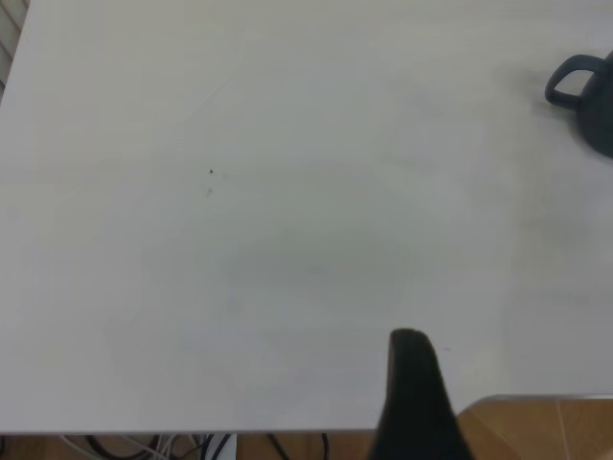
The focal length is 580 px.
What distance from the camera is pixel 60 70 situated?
23.91 inches

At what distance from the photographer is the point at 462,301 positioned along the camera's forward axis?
0.492m

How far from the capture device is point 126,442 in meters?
1.232

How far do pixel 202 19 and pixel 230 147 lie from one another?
167 millimetres

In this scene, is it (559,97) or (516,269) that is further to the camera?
(559,97)

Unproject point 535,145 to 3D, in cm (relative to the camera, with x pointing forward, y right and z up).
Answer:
(55.7, 21.0, 8.7)

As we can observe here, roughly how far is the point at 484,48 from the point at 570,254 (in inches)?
9.29

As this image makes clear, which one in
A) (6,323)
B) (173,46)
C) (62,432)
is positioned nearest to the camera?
(62,432)

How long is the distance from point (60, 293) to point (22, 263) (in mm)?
48

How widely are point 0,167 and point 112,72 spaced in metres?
0.144

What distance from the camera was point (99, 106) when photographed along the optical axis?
0.587 meters

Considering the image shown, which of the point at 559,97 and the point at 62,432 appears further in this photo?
the point at 559,97

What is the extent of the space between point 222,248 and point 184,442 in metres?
0.830

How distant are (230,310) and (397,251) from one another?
15.3 cm

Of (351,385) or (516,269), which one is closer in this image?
(351,385)

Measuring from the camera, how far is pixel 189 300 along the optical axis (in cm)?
49.8

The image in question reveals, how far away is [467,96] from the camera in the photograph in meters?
0.583

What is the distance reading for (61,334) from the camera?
488 mm

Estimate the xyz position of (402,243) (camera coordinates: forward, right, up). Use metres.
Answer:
(0.516, 0.079, -0.006)

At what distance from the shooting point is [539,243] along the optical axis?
0.513m

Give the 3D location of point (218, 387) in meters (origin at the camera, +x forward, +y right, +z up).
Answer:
(0.466, -0.075, -0.120)

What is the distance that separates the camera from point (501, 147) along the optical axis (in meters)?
0.557

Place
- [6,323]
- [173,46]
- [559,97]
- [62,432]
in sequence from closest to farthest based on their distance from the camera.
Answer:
[62,432] → [6,323] → [559,97] → [173,46]
